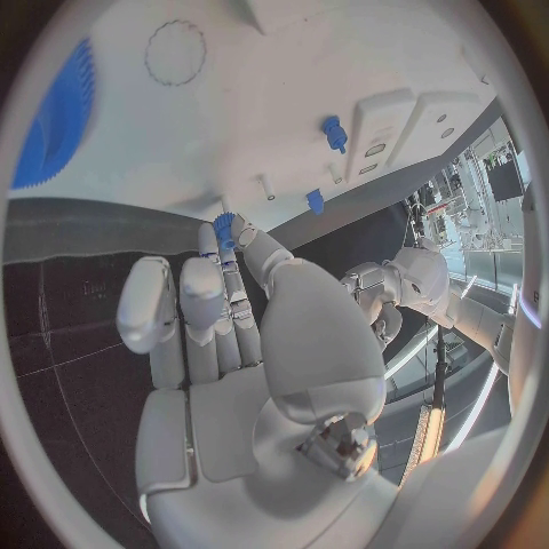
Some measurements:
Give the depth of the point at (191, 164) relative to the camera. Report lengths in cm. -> Estimated at 8.5cm.
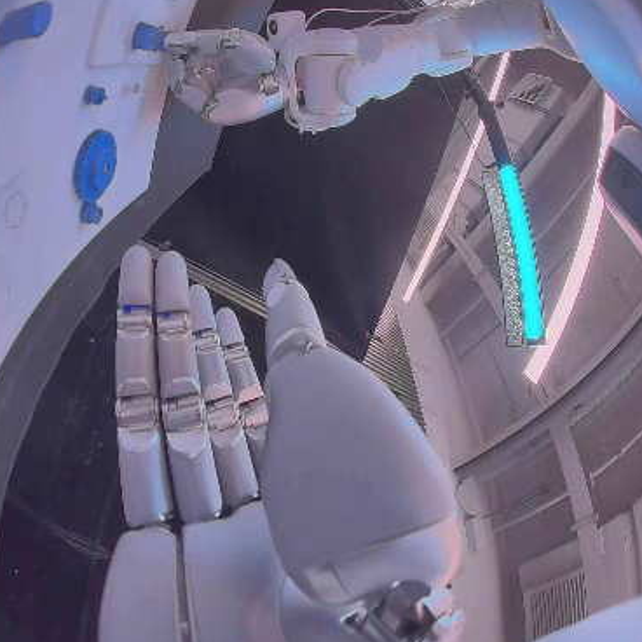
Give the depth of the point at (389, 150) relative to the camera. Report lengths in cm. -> Estimated at 118.5cm.
